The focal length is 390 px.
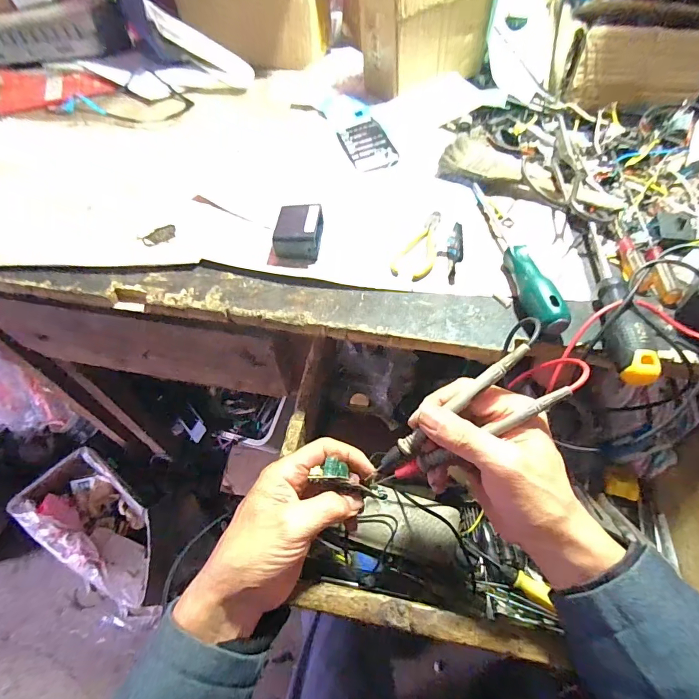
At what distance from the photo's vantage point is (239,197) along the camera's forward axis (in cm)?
44.5

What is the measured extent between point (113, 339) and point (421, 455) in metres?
0.449

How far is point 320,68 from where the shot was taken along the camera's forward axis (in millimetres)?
610

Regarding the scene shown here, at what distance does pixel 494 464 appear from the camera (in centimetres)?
24.6

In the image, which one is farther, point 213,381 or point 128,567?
point 128,567

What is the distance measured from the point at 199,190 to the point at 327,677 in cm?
57.8

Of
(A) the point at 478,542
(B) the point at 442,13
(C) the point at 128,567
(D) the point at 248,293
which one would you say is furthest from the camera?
(C) the point at 128,567

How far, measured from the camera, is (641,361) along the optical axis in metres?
0.279

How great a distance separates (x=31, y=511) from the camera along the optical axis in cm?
86.6

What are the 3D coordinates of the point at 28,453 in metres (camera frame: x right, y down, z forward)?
(-0.828, 0.267, 1.016)

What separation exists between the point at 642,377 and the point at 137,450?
1049 mm

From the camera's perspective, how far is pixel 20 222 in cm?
43.0

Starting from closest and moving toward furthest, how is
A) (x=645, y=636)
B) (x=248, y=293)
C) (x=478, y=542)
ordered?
(x=645, y=636) < (x=248, y=293) < (x=478, y=542)

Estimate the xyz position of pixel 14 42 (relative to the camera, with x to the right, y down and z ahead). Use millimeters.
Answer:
(-573, -524, 674)

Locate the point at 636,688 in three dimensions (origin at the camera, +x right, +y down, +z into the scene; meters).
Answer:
(0.166, 0.197, 0.229)

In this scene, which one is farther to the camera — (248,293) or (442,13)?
(442,13)

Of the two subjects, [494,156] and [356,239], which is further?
[494,156]

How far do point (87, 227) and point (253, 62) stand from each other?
1.263 ft

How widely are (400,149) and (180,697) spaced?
54.1 centimetres

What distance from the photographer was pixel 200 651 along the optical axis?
0.839ft

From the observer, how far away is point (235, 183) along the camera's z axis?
460mm

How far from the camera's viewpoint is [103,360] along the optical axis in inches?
22.09

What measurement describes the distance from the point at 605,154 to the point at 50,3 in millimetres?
849
